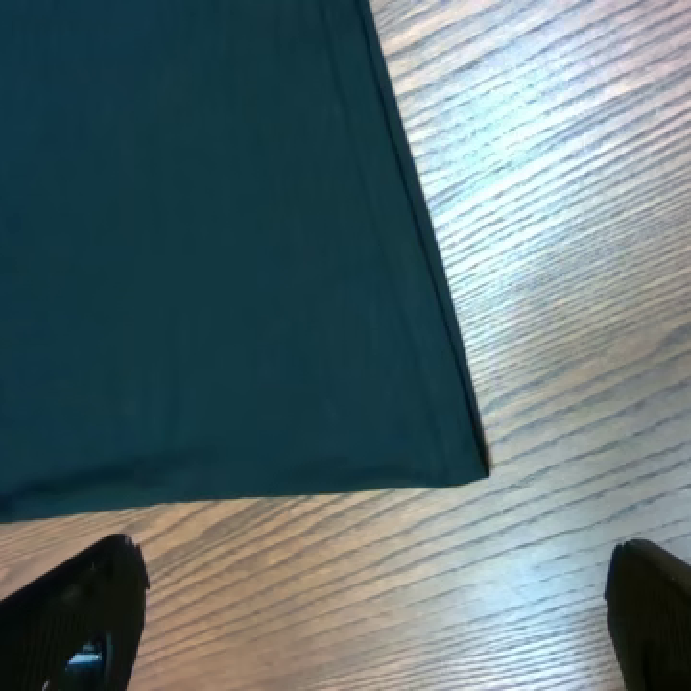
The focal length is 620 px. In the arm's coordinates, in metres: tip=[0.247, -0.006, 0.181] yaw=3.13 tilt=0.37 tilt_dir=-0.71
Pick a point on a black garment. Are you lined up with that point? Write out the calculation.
Black garment: at (108, 308)
Going straight down, the gripper lands at: (499, 341)
Gap right in the picture ≈ -0.209 m
Gap up in the picture ≈ 0.005 m
Picture right, in the arm's axes = (cos(yaw), sin(yaw)) = (cos(3.13), sin(3.13)) = (-1.000, 0.012)
Picture up, in the arm's axes = (-sin(yaw), cos(yaw)) = (-0.012, -1.000)
Move = gap right × picture right + gap up × picture up = -0.209 × (-1.000, 0.012) + 0.005 × (-0.012, -1.000) = (0.209, -0.008) m
New position = tip + move = (0.247, -0.006) + (0.209, -0.008) = (0.456, -0.014) m
Length of the move = √(0.209² + (-0.008)²) = 0.209 m
Lined up (within 0.02 m)? 0.209 ≥ 0.02, so no
